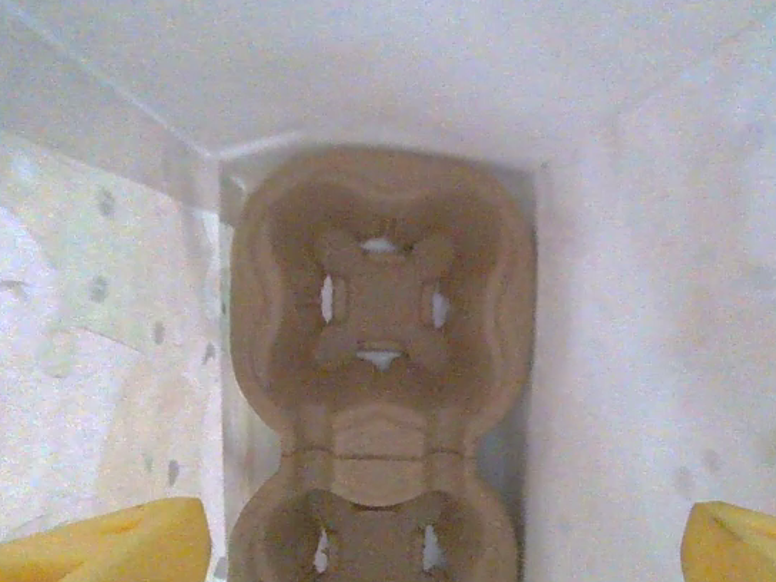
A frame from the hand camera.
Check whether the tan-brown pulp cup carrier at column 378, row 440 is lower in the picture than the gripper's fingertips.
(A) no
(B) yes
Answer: (A)
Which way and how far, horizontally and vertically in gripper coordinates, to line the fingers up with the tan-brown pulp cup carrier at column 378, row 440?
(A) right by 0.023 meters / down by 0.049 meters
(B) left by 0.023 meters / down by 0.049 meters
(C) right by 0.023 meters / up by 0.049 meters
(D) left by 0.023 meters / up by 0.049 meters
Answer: (B)
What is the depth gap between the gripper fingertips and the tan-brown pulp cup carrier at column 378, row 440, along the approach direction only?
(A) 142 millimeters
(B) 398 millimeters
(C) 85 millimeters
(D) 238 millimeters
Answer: (C)
